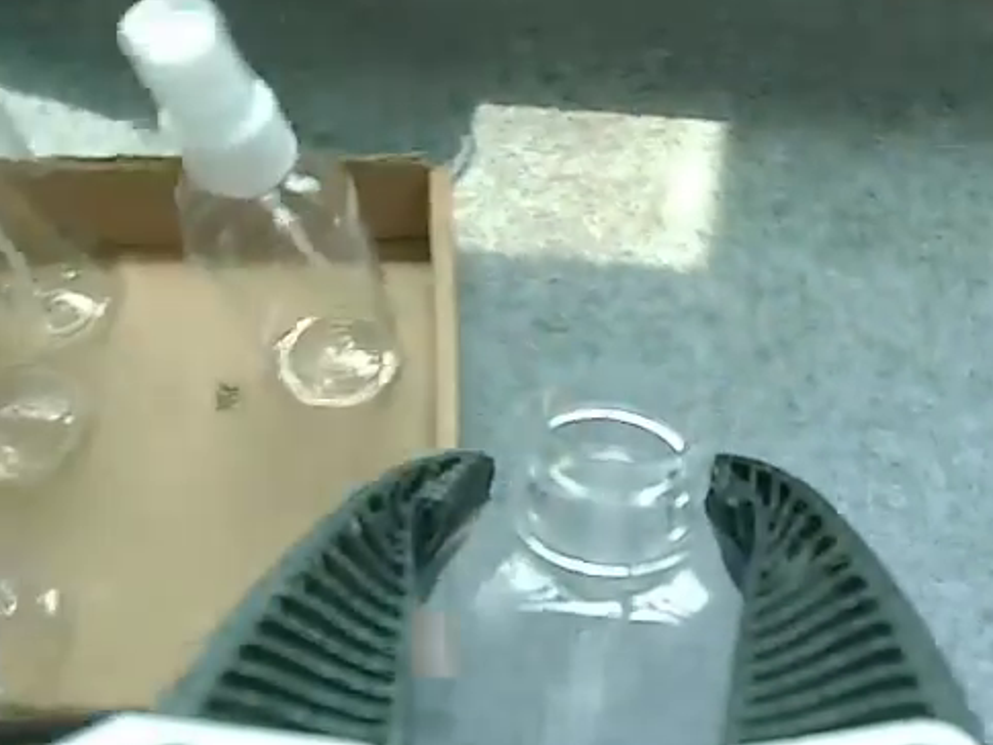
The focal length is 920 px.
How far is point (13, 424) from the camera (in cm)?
26.7
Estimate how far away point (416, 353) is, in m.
0.294
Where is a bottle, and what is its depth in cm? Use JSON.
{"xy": [269, 207], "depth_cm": 20.5}
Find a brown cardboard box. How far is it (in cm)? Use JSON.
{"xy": [187, 490], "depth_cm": 26.4}
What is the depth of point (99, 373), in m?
0.279
